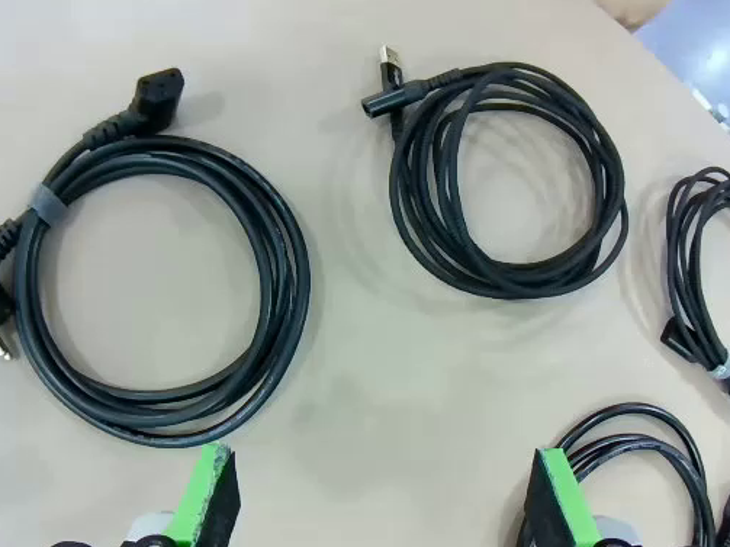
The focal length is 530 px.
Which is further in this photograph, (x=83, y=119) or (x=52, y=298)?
(x=83, y=119)

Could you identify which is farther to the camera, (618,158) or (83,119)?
(618,158)

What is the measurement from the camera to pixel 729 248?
311mm

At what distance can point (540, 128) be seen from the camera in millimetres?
297

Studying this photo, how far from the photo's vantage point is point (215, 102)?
266 millimetres

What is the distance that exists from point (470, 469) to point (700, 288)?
17.9 centimetres

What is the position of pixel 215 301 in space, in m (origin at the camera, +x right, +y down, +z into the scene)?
(-0.072, 0.013, 0.246)

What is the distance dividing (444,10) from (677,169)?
0.190 m

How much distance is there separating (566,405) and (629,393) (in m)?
0.045

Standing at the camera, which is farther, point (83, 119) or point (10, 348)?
point (83, 119)

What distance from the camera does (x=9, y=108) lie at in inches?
9.66

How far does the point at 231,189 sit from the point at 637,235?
0.241 m

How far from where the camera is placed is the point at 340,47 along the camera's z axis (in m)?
0.285

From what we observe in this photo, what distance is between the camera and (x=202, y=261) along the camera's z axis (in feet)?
0.816

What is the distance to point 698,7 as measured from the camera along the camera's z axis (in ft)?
5.046

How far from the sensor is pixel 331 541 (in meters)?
0.232

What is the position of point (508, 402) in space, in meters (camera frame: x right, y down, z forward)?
(0.076, 0.067, 0.261)
